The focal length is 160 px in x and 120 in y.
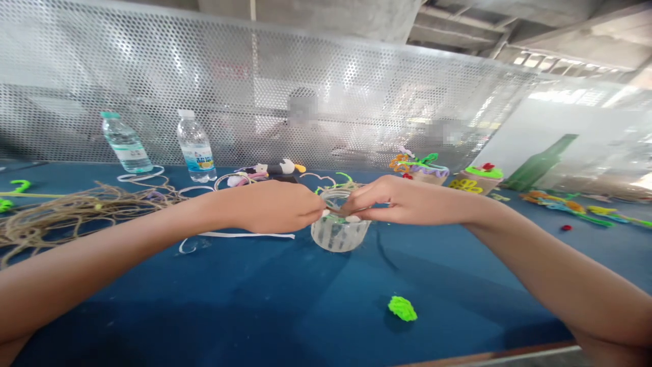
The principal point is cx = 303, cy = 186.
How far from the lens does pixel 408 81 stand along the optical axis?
18.495 feet

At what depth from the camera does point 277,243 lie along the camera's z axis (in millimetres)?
271

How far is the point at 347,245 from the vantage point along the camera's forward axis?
0.231 meters

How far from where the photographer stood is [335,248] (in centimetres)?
23.5

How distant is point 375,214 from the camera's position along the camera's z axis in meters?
0.171

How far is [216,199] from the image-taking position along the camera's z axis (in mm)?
127

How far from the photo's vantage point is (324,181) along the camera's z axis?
1.804ft

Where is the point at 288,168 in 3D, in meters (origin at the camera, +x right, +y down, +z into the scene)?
(-0.052, -0.085, 0.577)

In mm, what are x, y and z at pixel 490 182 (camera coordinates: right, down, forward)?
(515, -13, 441)

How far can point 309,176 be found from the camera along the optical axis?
0.584 metres

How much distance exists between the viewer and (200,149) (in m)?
0.410
